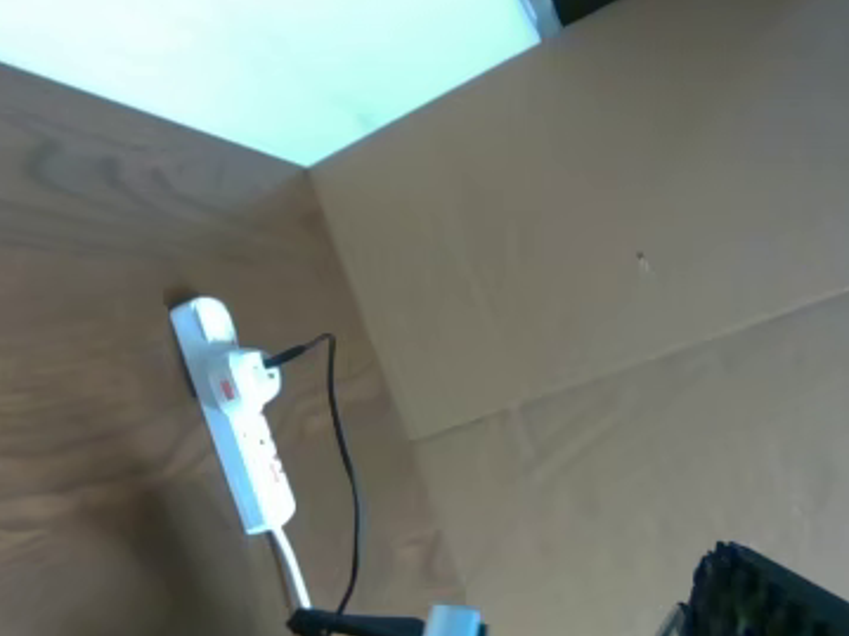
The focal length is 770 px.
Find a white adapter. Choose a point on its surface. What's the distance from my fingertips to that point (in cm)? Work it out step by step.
Where the fingertips would meet: pixel (313, 584), depth ≈ 9.5 cm
White adapter: pixel (237, 384), depth ≈ 62.9 cm
Forward = object depth - fingertip depth = 62.9 - 9.5 = 53.4 cm
Right of the fingertips ≈ -6.7 cm
Down from the fingertips ≈ 2.5 cm
Straight-line distance = √(forward² + right² + down²) = √(53.4² + (-6.7)² + 2.5²) = 53.9 cm
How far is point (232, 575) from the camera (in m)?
0.61
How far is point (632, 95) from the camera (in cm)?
89.0
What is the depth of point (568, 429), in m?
0.93
